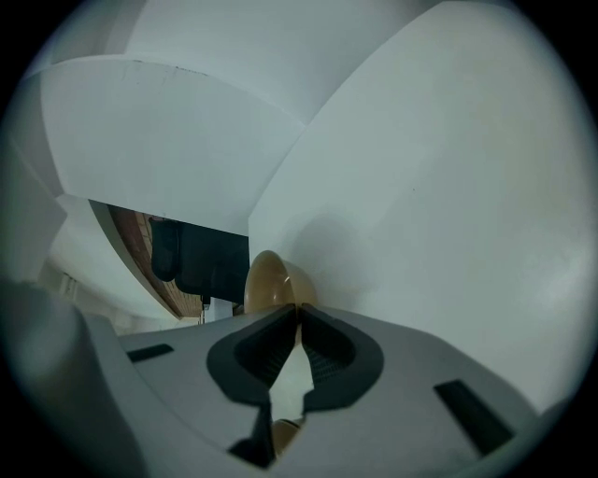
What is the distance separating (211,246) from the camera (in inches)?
22.50

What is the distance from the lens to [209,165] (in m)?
0.270

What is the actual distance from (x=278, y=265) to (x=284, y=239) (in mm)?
75

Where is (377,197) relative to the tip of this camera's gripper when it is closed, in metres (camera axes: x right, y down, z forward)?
(0.079, -0.088, 0.008)

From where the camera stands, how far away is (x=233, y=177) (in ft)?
1.018

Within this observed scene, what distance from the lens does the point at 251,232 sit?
36.0 cm

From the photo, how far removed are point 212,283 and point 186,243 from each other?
0.255 meters

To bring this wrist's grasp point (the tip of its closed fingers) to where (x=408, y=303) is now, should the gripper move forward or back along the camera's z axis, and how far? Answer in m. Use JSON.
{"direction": "back", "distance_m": 0.027}

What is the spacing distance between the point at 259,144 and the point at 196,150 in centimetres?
13.6

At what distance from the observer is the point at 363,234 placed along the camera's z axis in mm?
120

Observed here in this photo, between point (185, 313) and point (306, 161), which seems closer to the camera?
point (306, 161)

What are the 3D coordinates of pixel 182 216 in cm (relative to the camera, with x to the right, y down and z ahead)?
(-35.8, -6.1, 36.6)

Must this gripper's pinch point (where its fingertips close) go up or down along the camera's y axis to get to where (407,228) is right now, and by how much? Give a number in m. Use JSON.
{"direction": "up", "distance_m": 0.059}

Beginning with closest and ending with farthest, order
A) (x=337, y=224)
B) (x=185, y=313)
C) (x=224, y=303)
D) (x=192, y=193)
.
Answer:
(x=337, y=224) → (x=192, y=193) → (x=224, y=303) → (x=185, y=313)

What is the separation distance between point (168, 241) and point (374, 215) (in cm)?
76.2

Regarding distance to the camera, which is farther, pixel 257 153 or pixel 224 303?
pixel 224 303

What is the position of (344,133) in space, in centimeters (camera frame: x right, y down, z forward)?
(6.2, -13.7, 16.0)

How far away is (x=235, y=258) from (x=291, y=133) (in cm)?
56.0

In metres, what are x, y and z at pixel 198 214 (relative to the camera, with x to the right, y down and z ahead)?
(-0.302, -0.066, 0.376)

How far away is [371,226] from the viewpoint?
11.6 centimetres

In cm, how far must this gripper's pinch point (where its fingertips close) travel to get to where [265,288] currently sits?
6.5

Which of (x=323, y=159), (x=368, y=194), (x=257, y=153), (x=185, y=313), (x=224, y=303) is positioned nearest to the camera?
(x=368, y=194)

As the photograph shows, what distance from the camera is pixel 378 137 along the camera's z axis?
11.9 cm

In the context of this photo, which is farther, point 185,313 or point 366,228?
point 185,313

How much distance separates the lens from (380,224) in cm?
10.9

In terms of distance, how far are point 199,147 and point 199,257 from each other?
0.520 meters

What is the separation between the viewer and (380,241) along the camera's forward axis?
0.350ft
